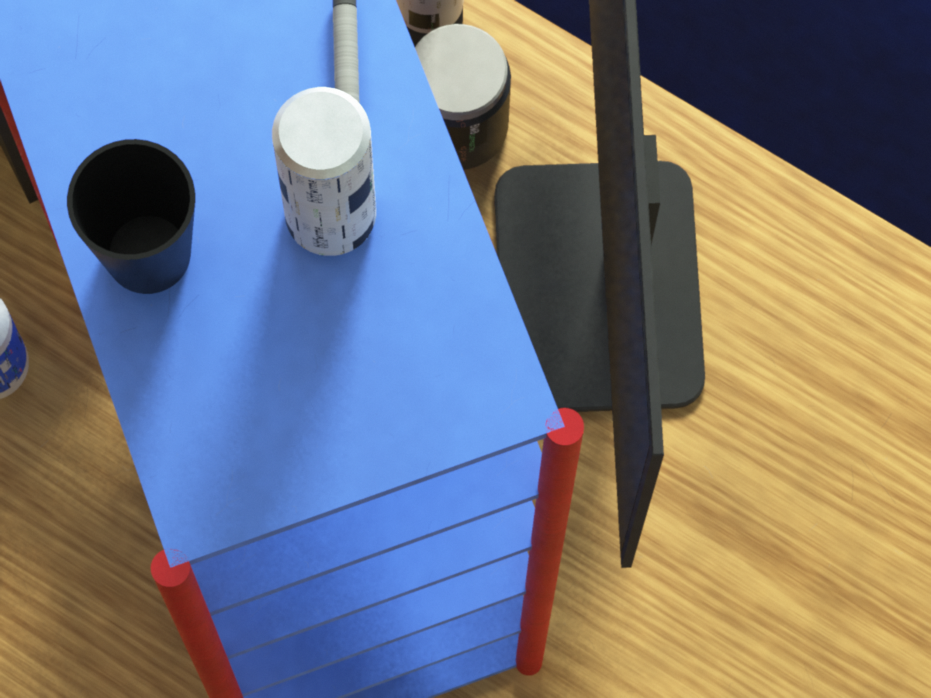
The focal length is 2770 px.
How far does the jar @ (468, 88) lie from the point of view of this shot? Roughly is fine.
Around 2.3 meters.

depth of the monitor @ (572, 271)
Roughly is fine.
Its depth is about 2.4 meters.

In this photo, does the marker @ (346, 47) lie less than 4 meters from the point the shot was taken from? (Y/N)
Y

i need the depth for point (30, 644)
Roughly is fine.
Looks like 2.3 meters.

